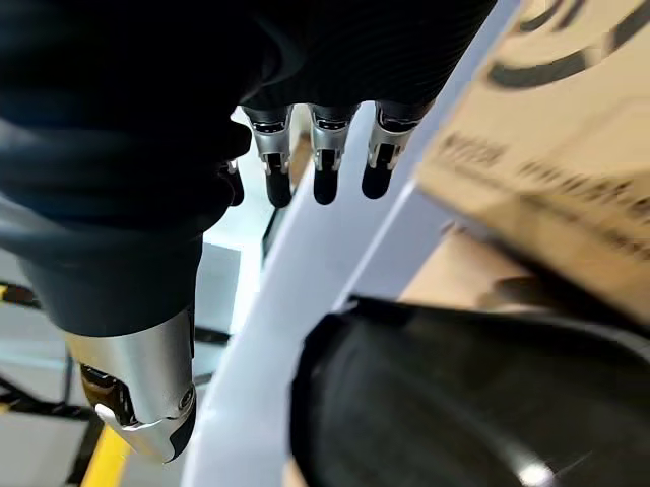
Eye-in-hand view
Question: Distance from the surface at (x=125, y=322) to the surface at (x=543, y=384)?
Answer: 17.3 cm

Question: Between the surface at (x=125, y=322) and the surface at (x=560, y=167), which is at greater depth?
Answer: The surface at (x=560, y=167)

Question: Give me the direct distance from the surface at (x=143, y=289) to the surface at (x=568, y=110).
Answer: 18.5 cm

